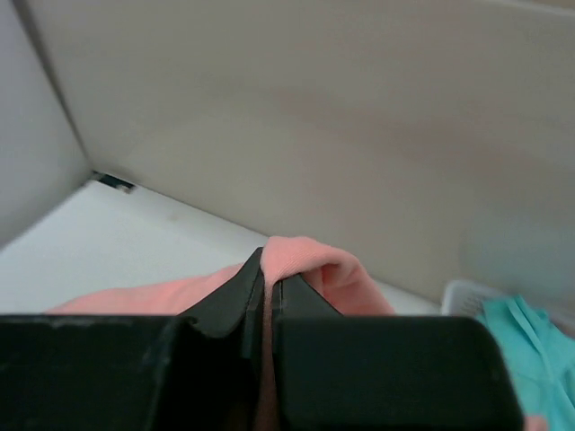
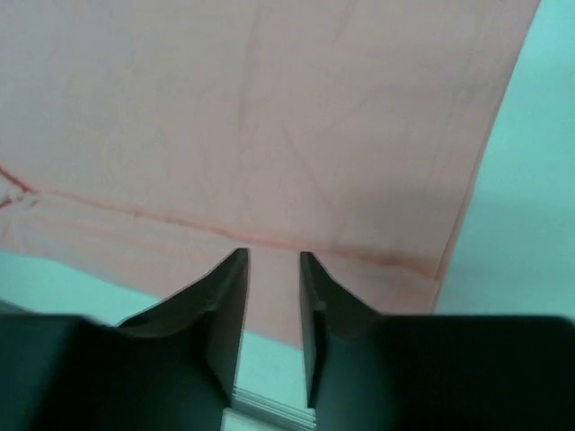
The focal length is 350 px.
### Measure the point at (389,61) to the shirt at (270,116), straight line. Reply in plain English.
Roughly 90 millimetres in a straight line.

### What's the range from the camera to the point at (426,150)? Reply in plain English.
Roughly 230 millimetres from the viewpoint.

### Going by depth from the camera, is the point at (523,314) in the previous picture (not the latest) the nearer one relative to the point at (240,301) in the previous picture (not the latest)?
no

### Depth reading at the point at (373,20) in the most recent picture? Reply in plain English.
Estimated at 220 millimetres.

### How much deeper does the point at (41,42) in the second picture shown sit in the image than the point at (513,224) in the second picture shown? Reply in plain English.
By about 89 millimetres.

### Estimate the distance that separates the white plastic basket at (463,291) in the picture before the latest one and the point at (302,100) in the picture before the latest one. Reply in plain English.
approx 473 millimetres

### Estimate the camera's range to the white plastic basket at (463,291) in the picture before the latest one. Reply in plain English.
The white plastic basket at (463,291) in the picture before the latest one sits about 680 millimetres away.

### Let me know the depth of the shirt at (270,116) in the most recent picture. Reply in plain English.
Estimated at 260 millimetres.

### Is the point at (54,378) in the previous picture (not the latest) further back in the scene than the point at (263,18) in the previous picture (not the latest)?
no

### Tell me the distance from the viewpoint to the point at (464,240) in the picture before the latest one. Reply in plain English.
Close to 611 millimetres.

